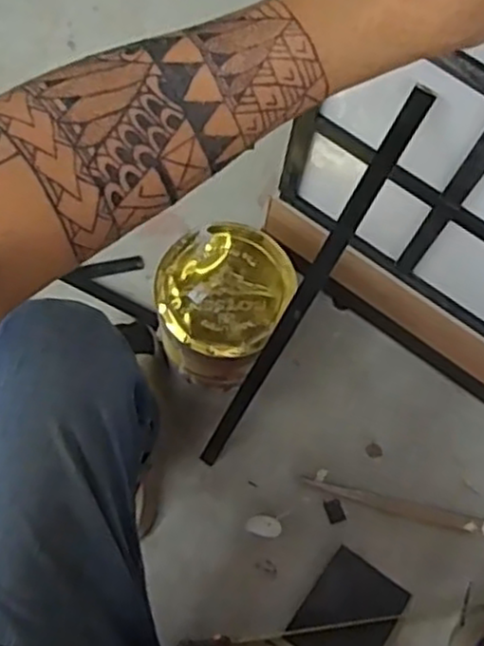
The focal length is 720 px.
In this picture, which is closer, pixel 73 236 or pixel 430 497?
pixel 73 236

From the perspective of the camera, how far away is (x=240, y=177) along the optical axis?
1064 mm

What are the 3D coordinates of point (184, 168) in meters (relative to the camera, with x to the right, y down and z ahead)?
(-0.028, -0.074, 0.347)

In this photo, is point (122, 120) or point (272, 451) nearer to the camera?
point (122, 120)

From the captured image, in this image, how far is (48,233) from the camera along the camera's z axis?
32.2 centimetres

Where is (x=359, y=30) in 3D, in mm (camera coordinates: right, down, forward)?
(56, -139, 346)

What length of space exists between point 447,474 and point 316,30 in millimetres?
767

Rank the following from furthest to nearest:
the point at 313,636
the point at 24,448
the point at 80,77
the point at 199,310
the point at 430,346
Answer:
the point at 430,346 > the point at 313,636 > the point at 199,310 > the point at 24,448 > the point at 80,77

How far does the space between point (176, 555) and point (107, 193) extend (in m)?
0.71

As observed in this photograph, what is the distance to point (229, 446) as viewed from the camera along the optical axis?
3.174 ft

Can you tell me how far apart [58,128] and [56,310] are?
19.6 centimetres

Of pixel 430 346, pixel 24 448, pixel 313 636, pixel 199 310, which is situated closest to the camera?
pixel 24 448

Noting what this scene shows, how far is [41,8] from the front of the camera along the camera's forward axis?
121.2cm

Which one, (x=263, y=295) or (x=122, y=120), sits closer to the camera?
(x=122, y=120)

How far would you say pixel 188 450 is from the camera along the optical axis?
970 millimetres

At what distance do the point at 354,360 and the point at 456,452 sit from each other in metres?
0.19

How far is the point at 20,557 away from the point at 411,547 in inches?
24.49

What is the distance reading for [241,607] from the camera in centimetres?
92.2

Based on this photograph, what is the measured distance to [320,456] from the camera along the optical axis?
98.0 centimetres

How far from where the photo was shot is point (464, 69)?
0.52m

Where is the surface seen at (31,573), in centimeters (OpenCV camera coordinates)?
(-14.1, 16.8, 48.2)

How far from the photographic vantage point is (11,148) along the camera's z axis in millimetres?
304

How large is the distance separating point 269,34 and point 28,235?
14.5cm
